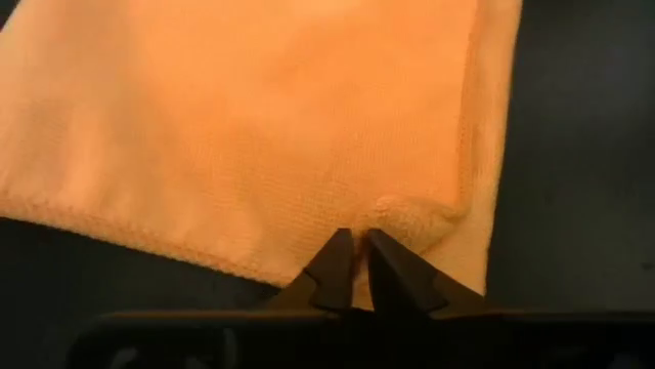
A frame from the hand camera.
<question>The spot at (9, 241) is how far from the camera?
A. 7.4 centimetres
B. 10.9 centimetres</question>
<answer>B. 10.9 centimetres</answer>
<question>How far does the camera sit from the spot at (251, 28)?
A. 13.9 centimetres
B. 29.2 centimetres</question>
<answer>A. 13.9 centimetres</answer>
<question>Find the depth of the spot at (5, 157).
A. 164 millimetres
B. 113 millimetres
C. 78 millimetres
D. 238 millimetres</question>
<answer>B. 113 millimetres</answer>
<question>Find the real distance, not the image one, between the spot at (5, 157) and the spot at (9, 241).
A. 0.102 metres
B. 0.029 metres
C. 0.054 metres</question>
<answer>B. 0.029 metres</answer>
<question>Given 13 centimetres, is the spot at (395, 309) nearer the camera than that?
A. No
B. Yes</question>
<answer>B. Yes</answer>
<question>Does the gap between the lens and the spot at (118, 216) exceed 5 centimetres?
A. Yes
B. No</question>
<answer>A. Yes</answer>
